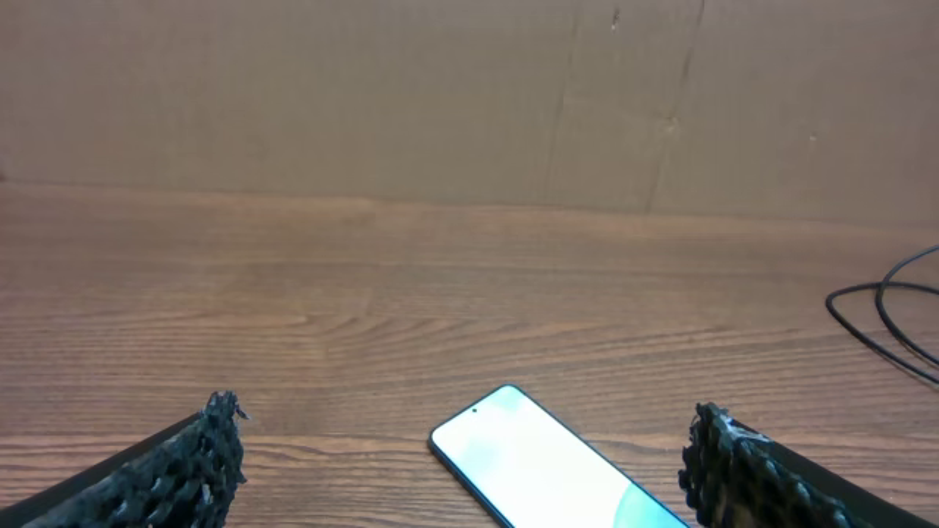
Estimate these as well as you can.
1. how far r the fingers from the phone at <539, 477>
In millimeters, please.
203 millimeters.
